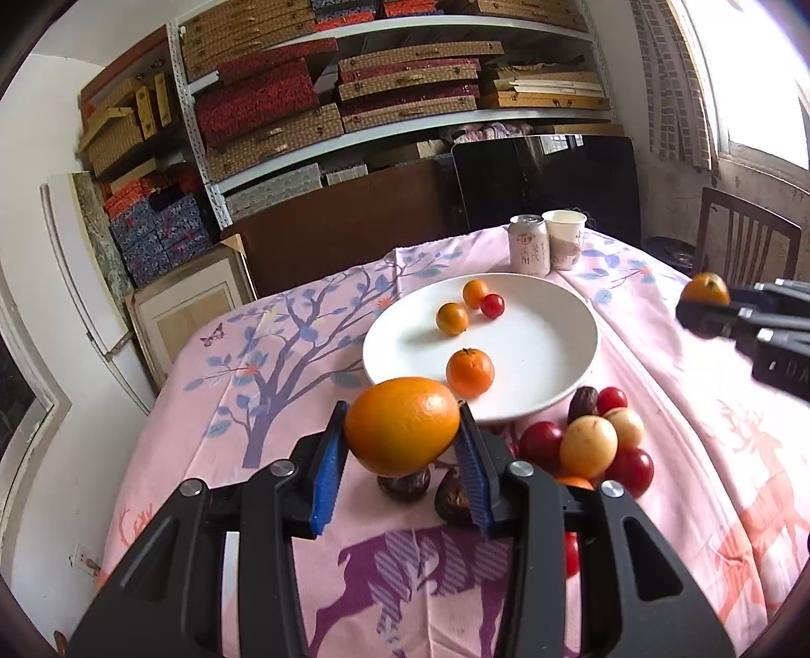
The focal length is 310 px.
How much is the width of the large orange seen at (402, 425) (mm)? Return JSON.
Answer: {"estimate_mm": 39}
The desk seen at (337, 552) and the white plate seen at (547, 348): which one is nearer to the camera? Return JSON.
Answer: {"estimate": "desk"}
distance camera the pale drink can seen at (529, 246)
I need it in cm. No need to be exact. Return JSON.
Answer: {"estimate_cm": 41}
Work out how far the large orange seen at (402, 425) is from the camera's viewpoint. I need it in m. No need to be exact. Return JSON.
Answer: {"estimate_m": 0.09}
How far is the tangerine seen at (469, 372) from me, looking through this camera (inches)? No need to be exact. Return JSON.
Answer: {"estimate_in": 10}
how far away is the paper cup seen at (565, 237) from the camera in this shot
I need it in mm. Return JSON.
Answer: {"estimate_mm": 408}
